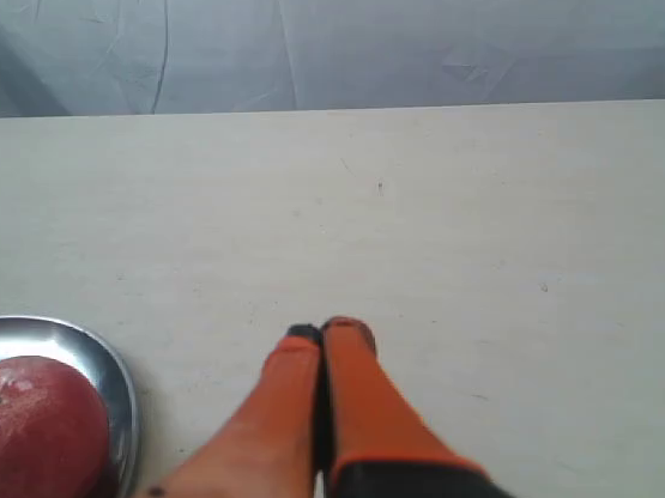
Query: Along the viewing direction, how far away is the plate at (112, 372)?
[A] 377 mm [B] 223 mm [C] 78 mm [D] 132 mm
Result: A
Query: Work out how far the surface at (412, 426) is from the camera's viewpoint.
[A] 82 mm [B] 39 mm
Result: A
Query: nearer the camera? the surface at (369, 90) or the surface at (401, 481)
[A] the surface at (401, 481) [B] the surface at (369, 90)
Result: A
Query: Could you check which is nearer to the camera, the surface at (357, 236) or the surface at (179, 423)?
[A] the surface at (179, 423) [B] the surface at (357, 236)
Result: A
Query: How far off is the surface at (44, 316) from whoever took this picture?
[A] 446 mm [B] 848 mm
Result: A
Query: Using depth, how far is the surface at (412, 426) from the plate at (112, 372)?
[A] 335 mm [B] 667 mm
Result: A
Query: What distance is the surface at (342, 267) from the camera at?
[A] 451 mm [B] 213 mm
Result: A
